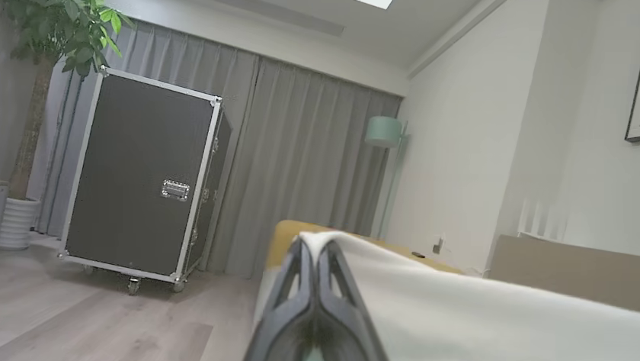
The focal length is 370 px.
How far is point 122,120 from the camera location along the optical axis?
2.202 meters

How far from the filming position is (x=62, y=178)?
306.6cm

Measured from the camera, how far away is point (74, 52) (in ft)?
8.238

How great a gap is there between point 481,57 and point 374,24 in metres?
1.055

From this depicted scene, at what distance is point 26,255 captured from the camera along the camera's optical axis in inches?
94.10

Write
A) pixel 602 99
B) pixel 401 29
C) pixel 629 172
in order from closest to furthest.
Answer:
pixel 629 172
pixel 602 99
pixel 401 29

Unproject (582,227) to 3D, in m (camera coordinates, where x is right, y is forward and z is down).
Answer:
(1.120, 1.581, 0.198)

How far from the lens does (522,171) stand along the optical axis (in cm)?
175.3

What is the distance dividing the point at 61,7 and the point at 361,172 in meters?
2.572

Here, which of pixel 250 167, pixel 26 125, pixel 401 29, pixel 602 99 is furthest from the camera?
pixel 250 167

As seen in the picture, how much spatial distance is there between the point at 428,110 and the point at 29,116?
287.6 centimetres

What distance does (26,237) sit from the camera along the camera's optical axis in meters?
2.488

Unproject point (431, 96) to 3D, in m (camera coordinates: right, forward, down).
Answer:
(0.865, 2.999, -0.647)

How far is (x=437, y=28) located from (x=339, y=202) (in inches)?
64.34

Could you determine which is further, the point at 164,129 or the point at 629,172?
the point at 164,129

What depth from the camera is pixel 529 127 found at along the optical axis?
69.74 inches

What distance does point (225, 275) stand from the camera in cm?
325.8

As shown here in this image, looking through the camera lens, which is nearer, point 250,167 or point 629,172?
point 629,172

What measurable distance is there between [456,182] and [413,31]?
57.17 inches

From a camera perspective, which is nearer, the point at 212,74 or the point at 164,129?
the point at 164,129

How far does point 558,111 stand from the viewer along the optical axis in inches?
70.73

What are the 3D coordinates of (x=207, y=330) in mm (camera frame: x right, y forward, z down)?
(-608, 1923, 809)

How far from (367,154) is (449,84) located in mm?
1089
